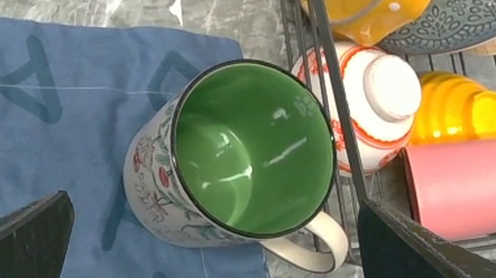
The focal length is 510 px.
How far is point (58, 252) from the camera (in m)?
0.14
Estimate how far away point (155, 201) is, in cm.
29.9
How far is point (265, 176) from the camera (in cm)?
36.3
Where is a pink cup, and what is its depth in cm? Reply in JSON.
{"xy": [491, 185], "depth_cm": 35.9}
